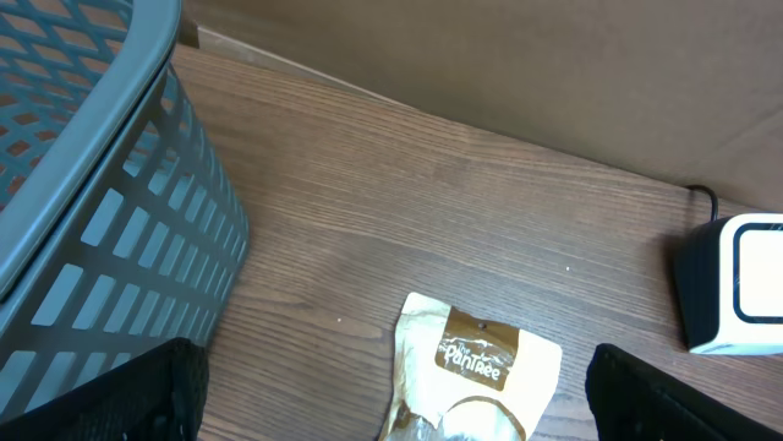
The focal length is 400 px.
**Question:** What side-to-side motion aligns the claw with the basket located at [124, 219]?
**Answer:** Left 12.7 centimetres.

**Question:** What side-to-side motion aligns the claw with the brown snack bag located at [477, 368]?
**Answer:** Right 7.6 centimetres.

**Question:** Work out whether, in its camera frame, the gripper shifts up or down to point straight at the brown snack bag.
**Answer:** Down.

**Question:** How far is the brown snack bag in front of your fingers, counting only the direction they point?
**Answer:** 19.2 centimetres.

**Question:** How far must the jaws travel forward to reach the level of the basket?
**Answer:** 9.7 centimetres.

